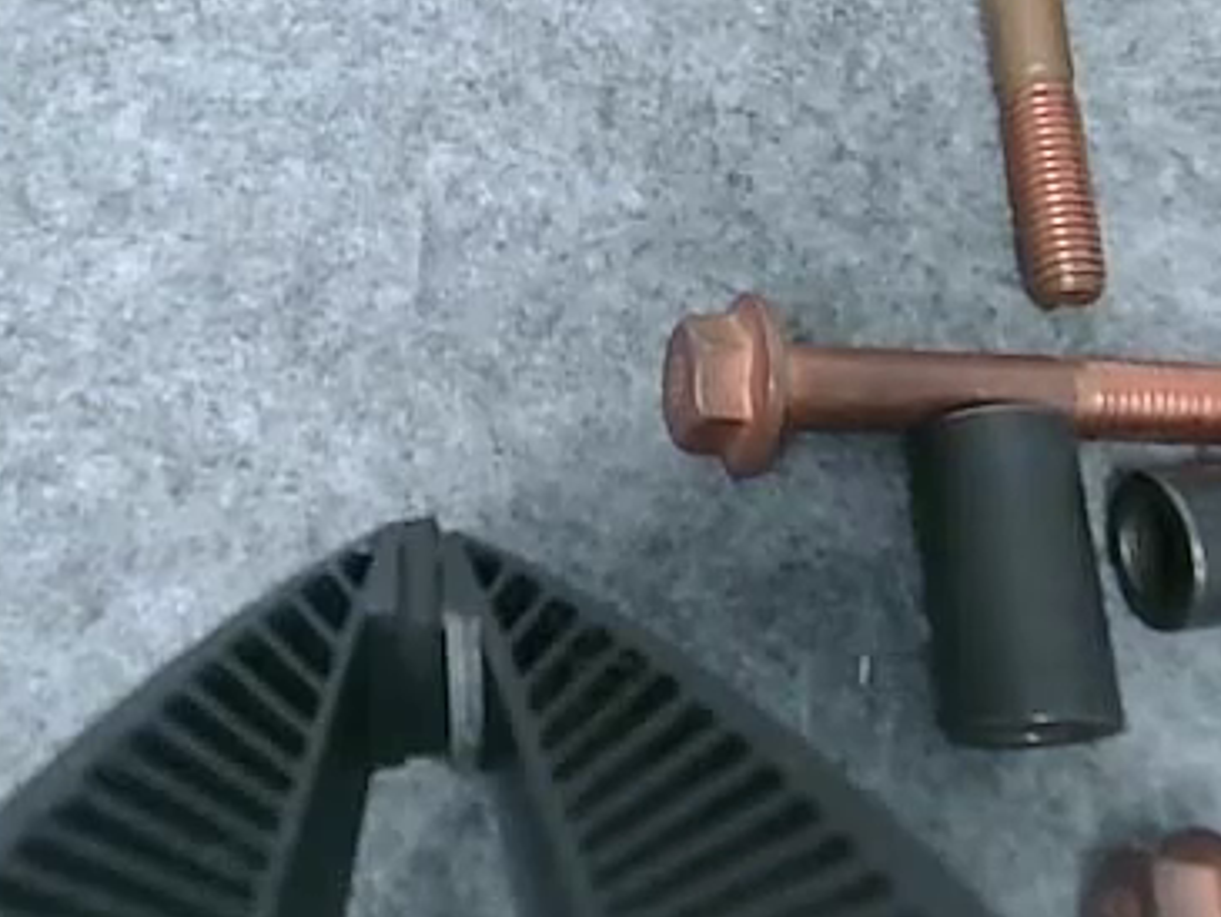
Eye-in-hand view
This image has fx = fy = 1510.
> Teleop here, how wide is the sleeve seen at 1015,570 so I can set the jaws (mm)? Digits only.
19
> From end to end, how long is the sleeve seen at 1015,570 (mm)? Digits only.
35
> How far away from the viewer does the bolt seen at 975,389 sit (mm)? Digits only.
172
